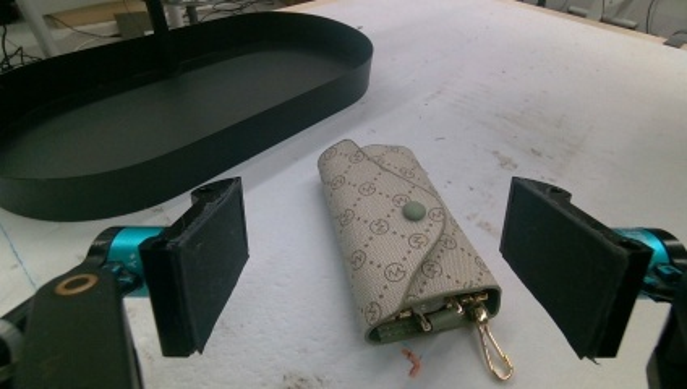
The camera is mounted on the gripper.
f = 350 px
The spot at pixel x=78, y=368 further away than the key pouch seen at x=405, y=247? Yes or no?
no

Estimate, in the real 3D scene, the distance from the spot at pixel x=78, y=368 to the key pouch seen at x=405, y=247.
about 4.6 inches

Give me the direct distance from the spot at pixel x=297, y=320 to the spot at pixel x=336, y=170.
about 3.1 inches

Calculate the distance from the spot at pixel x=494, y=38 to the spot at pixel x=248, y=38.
about 12.2 inches

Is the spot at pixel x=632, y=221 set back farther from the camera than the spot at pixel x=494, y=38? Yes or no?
no

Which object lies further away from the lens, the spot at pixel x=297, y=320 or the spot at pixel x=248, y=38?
the spot at pixel x=248, y=38

